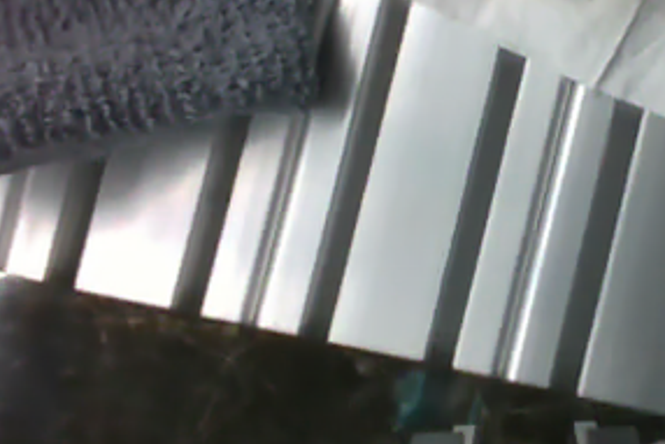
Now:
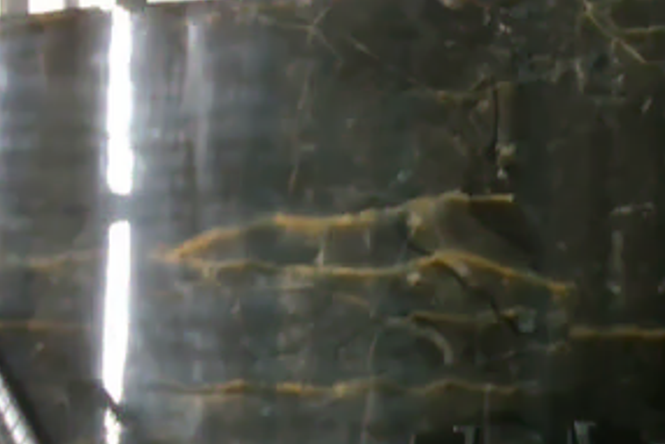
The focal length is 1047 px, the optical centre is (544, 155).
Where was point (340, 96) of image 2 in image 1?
[241, 427]
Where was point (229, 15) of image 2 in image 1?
[153, 324]
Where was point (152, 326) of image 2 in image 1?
out of view
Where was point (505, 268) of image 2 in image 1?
out of view
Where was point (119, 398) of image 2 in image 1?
out of view
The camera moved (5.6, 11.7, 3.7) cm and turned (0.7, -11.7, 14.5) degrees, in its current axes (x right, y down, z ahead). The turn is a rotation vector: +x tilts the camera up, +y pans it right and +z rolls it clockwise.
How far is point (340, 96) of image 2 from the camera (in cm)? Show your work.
Match in image 1: (241, 427)
Lens distortion: small
Without the rotation = (241, 427) rotated by (-0.7, 11.7, -14.5) degrees = (536, 471)
Shift in y = 471 − 96 = 375 px
Pixels from centre = 471 − 155 = 316 px
Depth = (focal length × move down − pixels from centre × move ahead) / shift = (1047 × 11.7 − 316 × 3.7) / 375 = (12249.9 − 1169.2) / 375 = 11080.7 / 375 = 29.5 cm
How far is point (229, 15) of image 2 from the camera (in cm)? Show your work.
Match in image 1: (153, 324)
Lens distortion: small
Without the rotation = (153, 324) rotated by (-0.7, 11.7, -14.5) degrees = (432, 391)
Shift in y = 391 − 15 = 376 px
Pixels from centre = 391 − 155 = 236 px
Depth = (focal length × move down − pixels from centre × move ahead) / shift = (1047 × 11.7 − 236 × 3.7) / 376 = (12249.9 − 873.2) / 376 = 11376.7 / 376 = 30.3 cm
